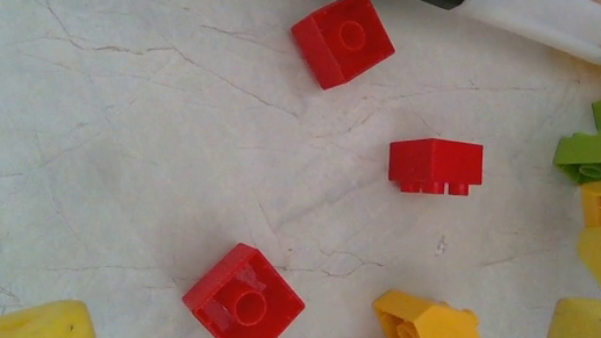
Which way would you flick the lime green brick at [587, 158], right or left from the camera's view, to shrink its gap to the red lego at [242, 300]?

left

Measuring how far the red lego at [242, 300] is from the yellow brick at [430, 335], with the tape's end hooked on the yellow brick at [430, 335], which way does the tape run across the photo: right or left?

left

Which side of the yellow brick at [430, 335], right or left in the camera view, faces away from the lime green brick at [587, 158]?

left

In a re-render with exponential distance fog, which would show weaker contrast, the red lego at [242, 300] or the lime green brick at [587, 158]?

the lime green brick

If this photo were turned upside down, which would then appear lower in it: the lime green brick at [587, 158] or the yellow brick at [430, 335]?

the lime green brick

